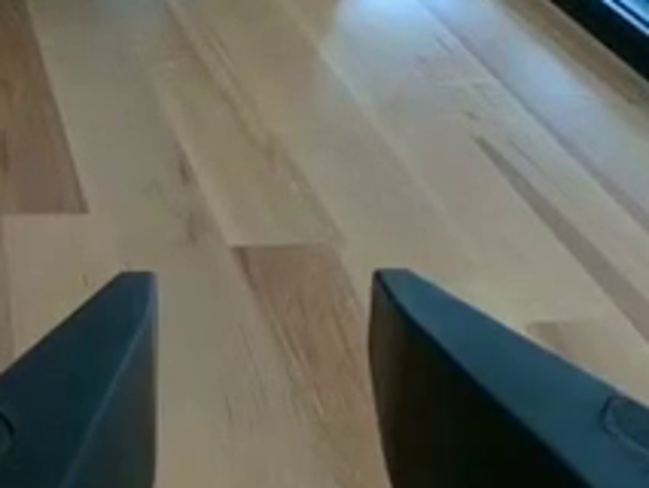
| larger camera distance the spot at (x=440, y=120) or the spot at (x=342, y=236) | The spot at (x=440, y=120). |
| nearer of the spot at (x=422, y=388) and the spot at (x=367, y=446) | The spot at (x=422, y=388). |
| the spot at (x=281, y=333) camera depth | 30.5 centimetres. |
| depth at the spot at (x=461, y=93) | 47.2 centimetres. |
